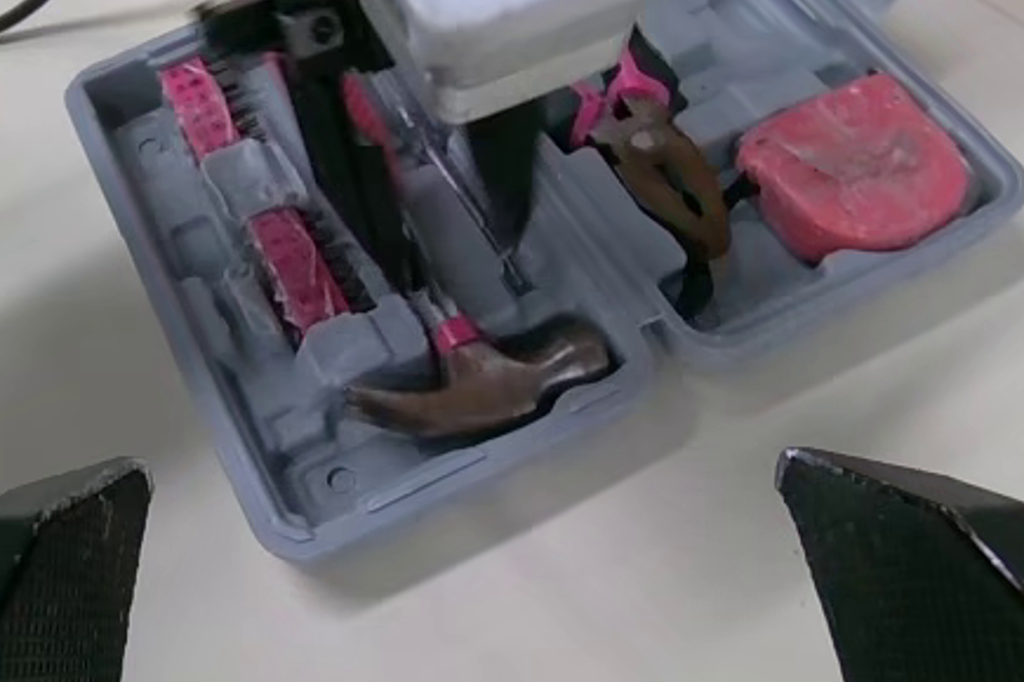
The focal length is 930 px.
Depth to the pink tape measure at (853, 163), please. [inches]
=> Around 10.7 inches.
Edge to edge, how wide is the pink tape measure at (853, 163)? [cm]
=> 5.9 centimeters, roughly.
